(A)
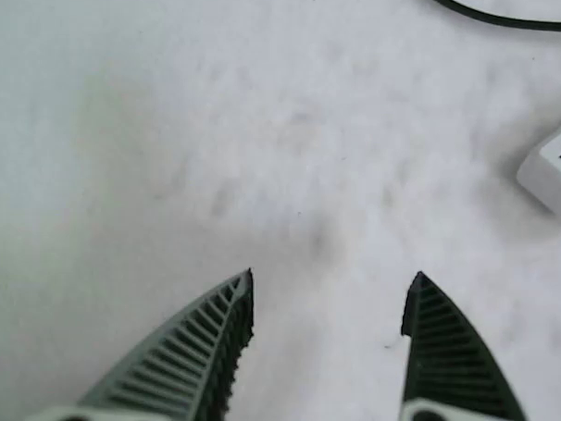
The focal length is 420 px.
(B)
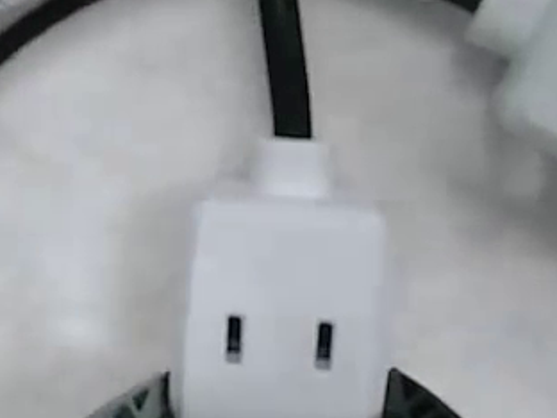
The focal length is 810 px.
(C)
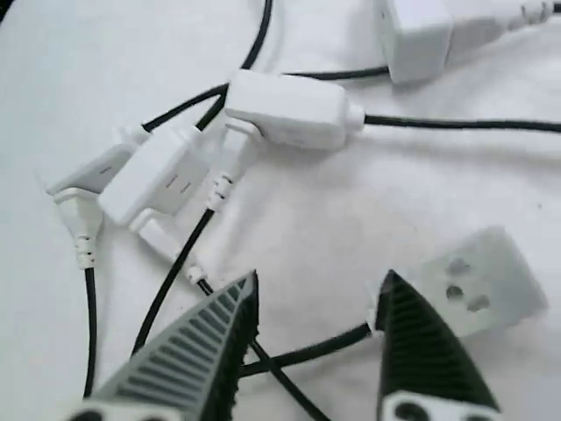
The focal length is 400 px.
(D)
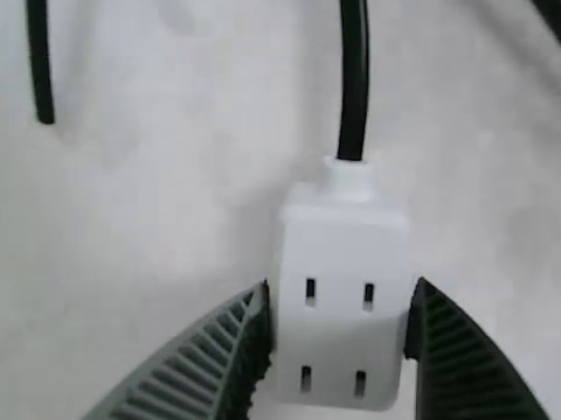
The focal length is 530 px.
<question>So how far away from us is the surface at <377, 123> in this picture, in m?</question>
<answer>0.112 metres</answer>
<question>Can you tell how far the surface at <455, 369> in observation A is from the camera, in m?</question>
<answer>0.098 metres</answer>
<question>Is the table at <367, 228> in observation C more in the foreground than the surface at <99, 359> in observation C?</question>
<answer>yes</answer>
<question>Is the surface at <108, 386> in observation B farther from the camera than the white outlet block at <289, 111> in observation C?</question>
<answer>no</answer>
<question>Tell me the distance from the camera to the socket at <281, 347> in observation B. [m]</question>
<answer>0.104 metres</answer>
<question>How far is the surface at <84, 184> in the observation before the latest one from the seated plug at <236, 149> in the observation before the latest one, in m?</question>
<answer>0.071 metres</answer>
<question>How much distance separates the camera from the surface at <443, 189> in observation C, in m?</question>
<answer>0.142 metres</answer>
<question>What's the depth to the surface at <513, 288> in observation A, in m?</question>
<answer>0.142 metres</answer>
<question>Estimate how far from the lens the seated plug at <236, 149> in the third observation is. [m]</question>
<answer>0.154 metres</answer>
